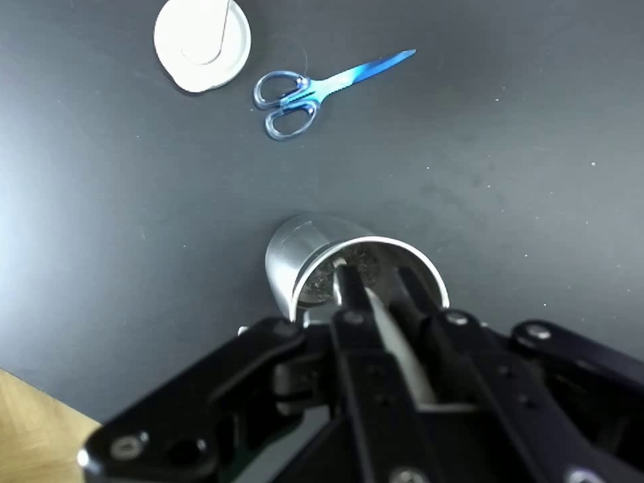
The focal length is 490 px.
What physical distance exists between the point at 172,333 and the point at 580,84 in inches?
18.73

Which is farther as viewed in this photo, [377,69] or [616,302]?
[616,302]

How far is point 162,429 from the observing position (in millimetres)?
85

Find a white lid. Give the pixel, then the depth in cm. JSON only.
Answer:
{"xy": [192, 36], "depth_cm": 43.9}

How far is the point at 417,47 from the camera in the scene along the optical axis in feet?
1.59

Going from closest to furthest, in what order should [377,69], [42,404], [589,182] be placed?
[377,69] < [589,182] < [42,404]

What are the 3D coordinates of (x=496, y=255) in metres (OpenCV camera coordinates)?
(0.177, 0.014, 0.517)

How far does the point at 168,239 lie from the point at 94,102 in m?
0.14

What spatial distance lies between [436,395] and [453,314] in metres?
0.02

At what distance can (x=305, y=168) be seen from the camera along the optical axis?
0.48 m

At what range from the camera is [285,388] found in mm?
119

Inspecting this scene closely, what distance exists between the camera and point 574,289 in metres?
0.53

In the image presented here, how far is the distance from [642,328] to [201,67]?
526 millimetres

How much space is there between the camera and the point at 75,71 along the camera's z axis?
441 mm

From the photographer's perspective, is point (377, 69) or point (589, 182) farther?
point (589, 182)

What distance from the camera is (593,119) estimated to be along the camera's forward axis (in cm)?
51.8

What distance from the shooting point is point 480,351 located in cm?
10.9

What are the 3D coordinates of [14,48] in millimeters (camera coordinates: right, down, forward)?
(-280, -176, 431)
